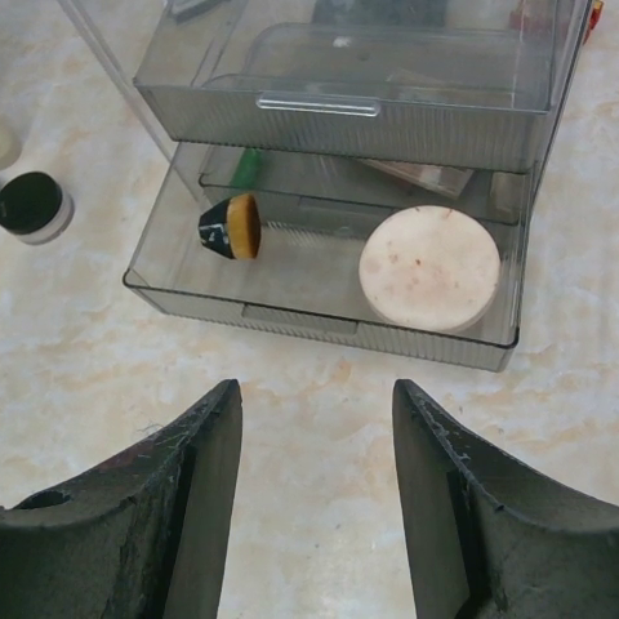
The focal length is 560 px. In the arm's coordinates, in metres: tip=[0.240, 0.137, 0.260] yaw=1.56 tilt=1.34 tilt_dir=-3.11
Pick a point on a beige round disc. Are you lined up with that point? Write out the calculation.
Beige round disc: at (428, 267)
Spot straight below the gripper: (394, 510)
Error right in the picture: about 0.035 m
Error up in the picture: about 0.135 m
Picture right, in the arm's axes = (cos(yaw), sin(yaw)) = (cos(1.56), sin(1.56)) = (0.011, 1.000)
Picture up, in the arm's axes = (-sin(yaw), cos(yaw)) = (-1.000, 0.011)
Move = error right * picture right + error up * picture up = 0.035 * (0.011, 1.000) + 0.135 * (-1.000, 0.011) = (-0.135, 0.036) m
Target = tip + move = (0.240, 0.137) + (-0.135, 0.036) = (0.105, 0.173) m
Length of the move = sqrt((-0.135)^2 + 0.036^2) = 0.140 m
Lined up (within 0.02 m)? 0.140 >= 0.02, so no
